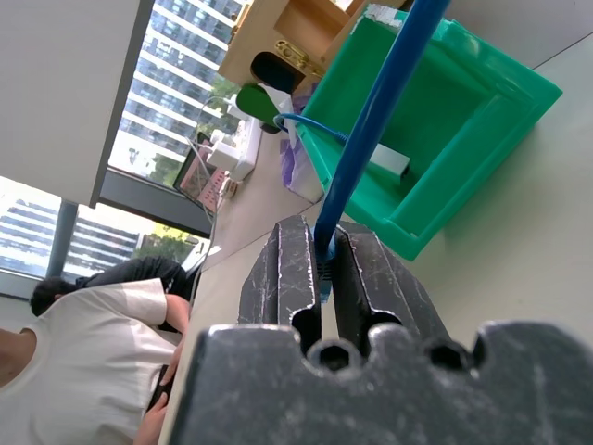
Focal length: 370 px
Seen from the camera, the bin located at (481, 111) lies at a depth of 7.4 inches.
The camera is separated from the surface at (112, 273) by 42.6 inches.
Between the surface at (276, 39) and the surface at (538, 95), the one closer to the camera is the surface at (538, 95).
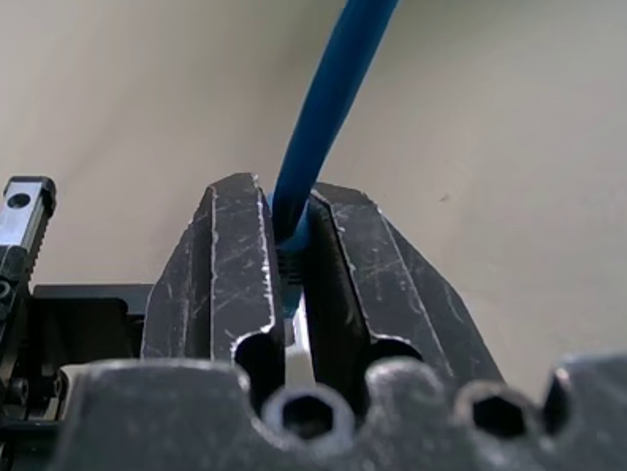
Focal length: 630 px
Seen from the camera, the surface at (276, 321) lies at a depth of 2.6 inches.
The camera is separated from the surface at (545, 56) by 6.3 inches.
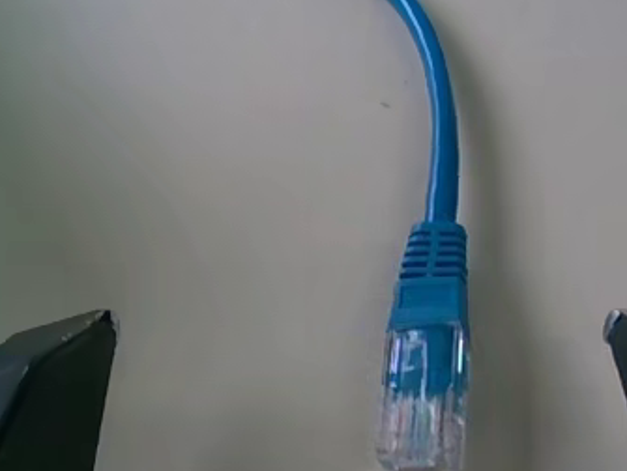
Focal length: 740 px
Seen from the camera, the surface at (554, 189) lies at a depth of 5.0 inches.
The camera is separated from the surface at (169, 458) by 4.0 inches.
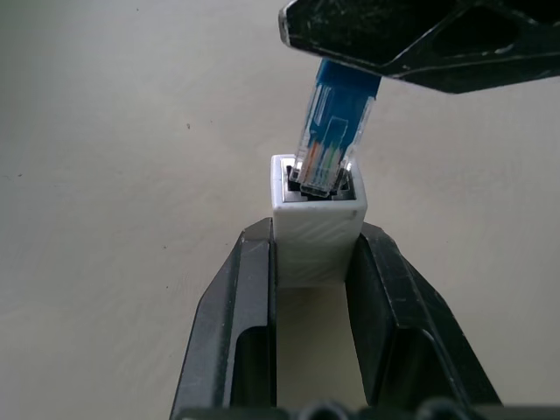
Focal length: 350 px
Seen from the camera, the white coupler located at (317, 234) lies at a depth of 3.1 inches.
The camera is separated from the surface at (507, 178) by 5.5 inches.
